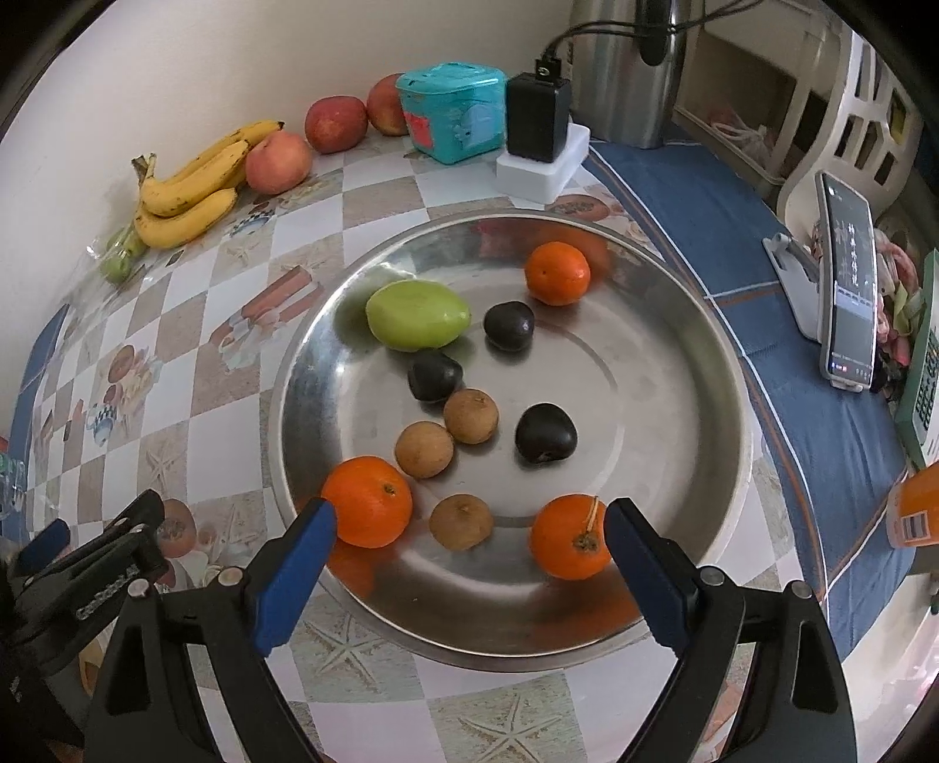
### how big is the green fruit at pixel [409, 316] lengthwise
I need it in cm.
Approx. 5.2 cm

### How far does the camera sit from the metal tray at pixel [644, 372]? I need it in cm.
Approx. 18.1 cm

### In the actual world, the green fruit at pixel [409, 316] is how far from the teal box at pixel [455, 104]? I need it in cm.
Approx. 20.6 cm

